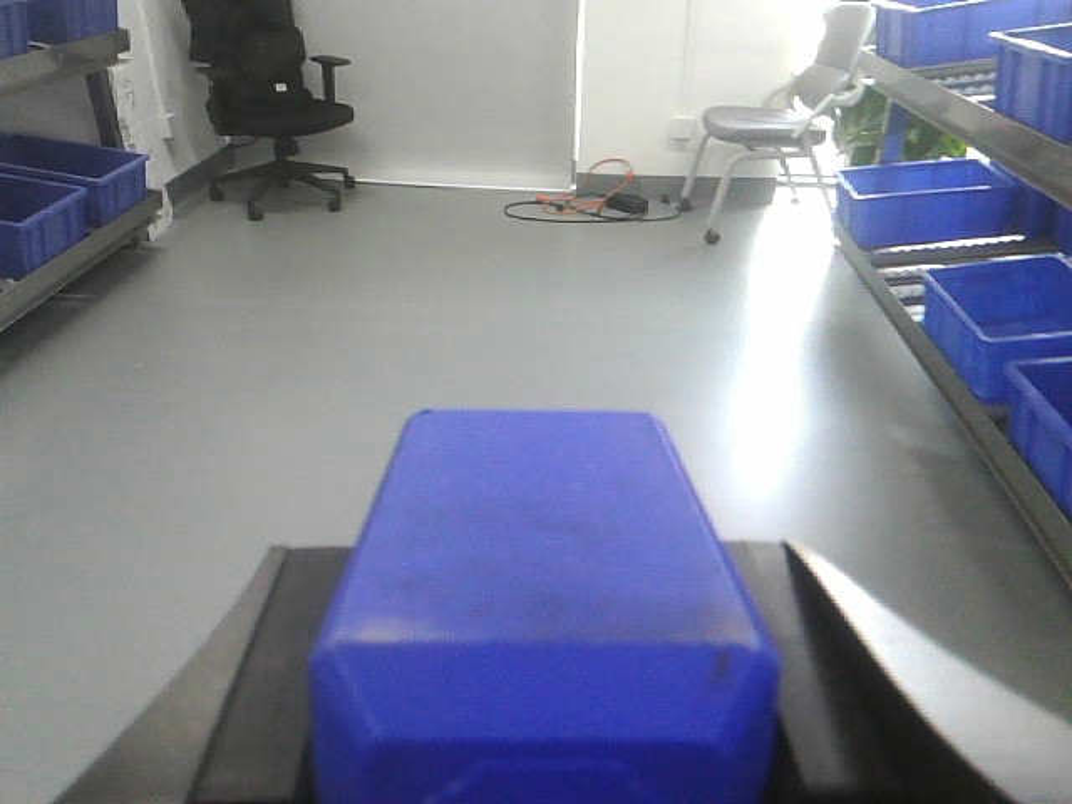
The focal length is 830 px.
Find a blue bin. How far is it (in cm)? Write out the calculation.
Pixel: (545, 635)
Opposite edges: (330, 607), (754, 607)
Size in the image = 754 - 330 = 424 px
True size ≈ 3.9 cm
Distance from the camera = focal length × true size / size in the image = 830 × 3.9 / 424 = 7.6 cm
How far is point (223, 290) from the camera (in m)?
2.79
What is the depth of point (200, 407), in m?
2.12
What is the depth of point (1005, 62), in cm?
162.1
